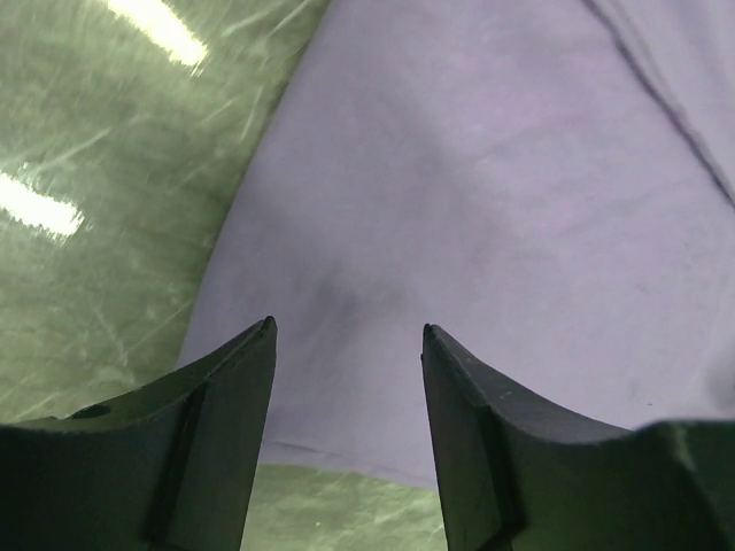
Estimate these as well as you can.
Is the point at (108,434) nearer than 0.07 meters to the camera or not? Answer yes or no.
yes

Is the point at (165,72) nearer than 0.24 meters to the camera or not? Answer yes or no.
yes

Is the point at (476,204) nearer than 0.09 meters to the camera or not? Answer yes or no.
no

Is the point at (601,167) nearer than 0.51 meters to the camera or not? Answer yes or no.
yes

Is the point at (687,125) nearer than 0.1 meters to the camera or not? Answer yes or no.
no

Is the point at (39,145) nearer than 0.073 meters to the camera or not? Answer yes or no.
no

